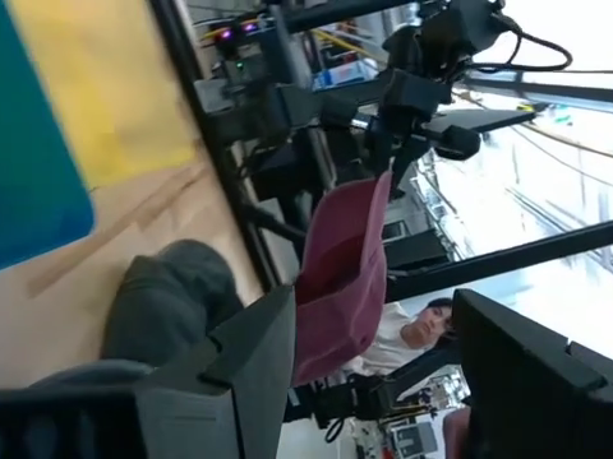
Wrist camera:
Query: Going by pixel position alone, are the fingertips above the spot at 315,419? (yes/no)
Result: yes
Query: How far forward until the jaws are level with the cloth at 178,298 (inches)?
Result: ~7.5 inches
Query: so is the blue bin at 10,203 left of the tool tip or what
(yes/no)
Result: yes
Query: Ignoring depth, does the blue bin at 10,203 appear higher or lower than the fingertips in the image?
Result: higher
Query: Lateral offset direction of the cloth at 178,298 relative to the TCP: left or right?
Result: left
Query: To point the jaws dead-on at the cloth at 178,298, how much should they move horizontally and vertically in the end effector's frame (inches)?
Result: 5.5 inches to the left, 4.1 inches down
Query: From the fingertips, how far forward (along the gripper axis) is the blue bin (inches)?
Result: ~5.1 inches
